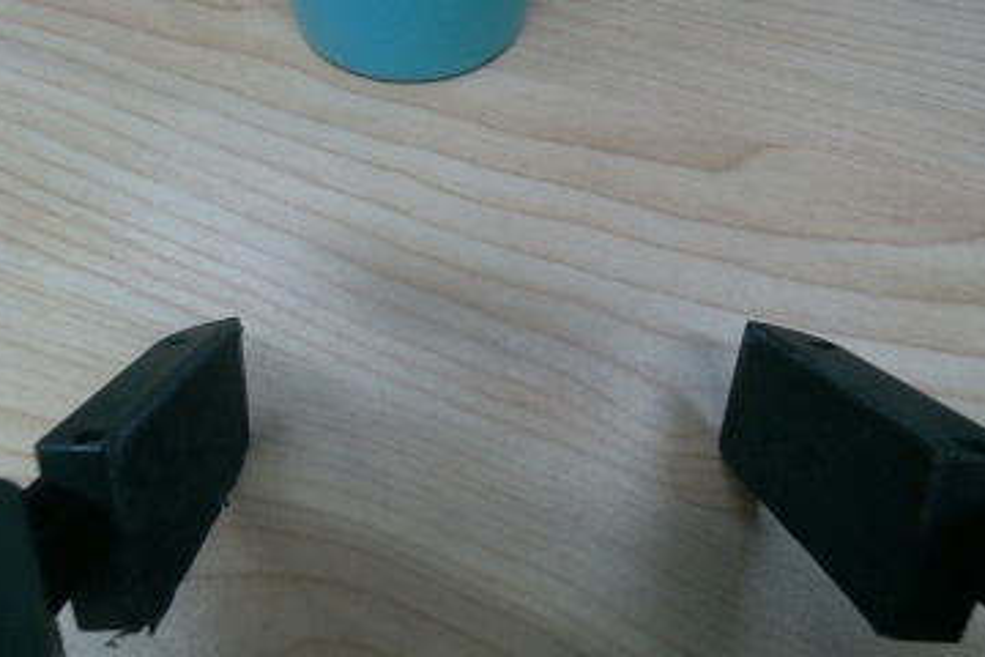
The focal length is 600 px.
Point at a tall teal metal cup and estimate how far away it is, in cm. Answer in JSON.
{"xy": [392, 39], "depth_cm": 13.1}
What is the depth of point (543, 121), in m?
0.137
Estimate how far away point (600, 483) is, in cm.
9.9
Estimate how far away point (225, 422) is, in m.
0.082
